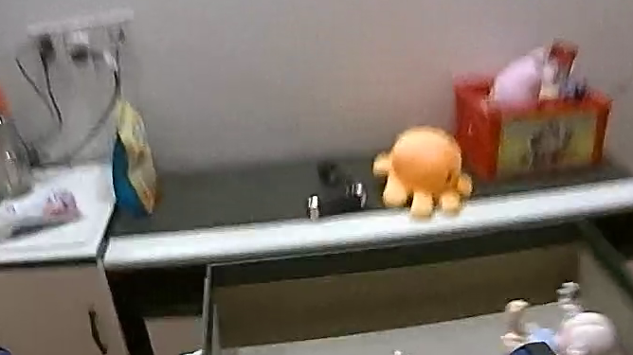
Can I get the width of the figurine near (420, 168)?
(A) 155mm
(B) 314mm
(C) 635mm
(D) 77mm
(A) 155mm
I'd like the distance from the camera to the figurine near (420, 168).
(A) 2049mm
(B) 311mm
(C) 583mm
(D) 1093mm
(D) 1093mm
